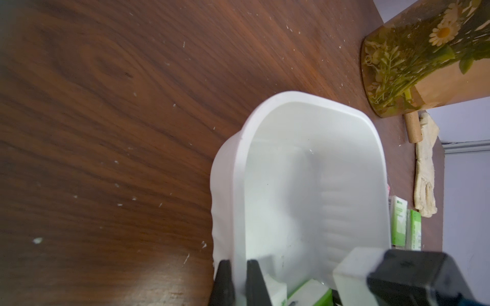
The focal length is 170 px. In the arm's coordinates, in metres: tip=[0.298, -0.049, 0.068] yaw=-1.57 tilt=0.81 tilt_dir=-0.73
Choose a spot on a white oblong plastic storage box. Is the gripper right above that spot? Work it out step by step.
White oblong plastic storage box: pixel (304, 97)
Spot straight below the gripper: (210, 241)
Offset right in the image ≈ 0.039 m
Offset up in the image ≈ 0.094 m
Image right, in the arm's axes = (cos(yaw), sin(yaw)) = (cos(-1.57), sin(-1.57)) = (0.001, -1.000)
Image up, in the arm's axes = (-sin(yaw), cos(yaw)) = (1.000, 0.001)
Move = offset right × image right + offset up × image up = 0.039 × (0.001, -1.000) + 0.094 × (1.000, 0.001) = (0.094, -0.039) m
Goal = tip + move = (0.298, -0.049) + (0.094, -0.039) = (0.392, -0.088) m
Length of the move = √(0.094² + (-0.039)²) = 0.102 m
Lined up (within 0.02 m)? 0.102 ≥ 0.02, so no
